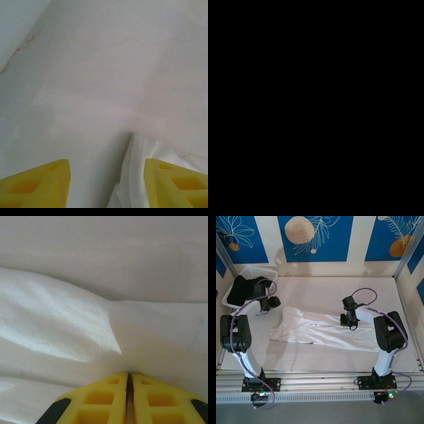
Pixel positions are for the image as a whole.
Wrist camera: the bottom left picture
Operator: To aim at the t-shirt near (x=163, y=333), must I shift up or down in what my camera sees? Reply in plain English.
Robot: The answer is up.
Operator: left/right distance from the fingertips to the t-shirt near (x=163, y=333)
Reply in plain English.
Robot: 1.5 centimeters to the right or so.
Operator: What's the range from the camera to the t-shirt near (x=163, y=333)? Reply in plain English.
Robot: It's about 8.1 centimeters away.
